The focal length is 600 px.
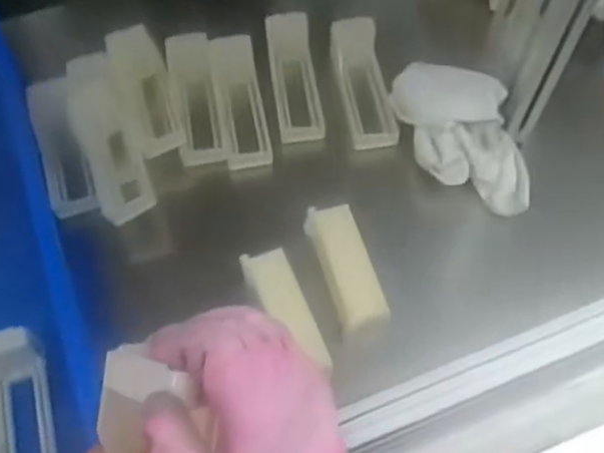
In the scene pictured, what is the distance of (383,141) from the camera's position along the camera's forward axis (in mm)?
699

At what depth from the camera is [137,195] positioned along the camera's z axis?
0.626 metres

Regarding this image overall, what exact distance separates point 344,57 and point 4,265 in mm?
593

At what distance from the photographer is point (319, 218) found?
60.3cm

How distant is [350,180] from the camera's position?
0.707 meters

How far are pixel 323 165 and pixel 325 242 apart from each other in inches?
5.48

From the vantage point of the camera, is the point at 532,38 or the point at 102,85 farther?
the point at 102,85

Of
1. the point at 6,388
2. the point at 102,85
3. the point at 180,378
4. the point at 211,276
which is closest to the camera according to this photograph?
the point at 180,378

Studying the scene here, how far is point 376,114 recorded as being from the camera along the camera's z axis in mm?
718

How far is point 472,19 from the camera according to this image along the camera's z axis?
32.66 inches

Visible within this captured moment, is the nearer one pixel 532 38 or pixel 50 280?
pixel 50 280

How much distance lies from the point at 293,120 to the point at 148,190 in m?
0.187

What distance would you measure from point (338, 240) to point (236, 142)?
0.184 meters

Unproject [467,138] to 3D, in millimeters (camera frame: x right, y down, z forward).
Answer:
(174, -92, 643)

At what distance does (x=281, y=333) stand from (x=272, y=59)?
0.492 m

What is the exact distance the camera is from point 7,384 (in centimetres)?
53.3

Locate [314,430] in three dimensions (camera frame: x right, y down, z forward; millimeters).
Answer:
(5, 91, 270)

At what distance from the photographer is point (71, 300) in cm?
57.6

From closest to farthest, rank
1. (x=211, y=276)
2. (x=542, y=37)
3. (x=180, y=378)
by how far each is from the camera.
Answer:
1. (x=180, y=378)
2. (x=542, y=37)
3. (x=211, y=276)

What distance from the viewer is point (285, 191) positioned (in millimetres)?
714

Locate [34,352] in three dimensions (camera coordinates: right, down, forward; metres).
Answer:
(-0.245, 0.115, 0.543)

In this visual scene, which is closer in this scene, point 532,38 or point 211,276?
point 532,38

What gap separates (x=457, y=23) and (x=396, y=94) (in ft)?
0.741
